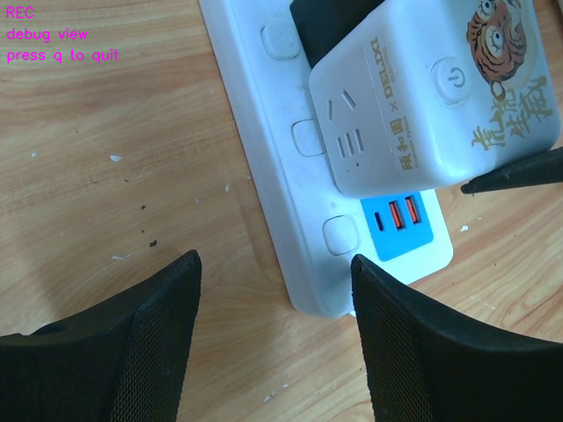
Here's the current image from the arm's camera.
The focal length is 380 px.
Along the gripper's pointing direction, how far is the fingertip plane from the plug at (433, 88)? Approximately 1.2 centimeters.
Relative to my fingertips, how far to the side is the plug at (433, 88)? Right: 4.4 centimeters.
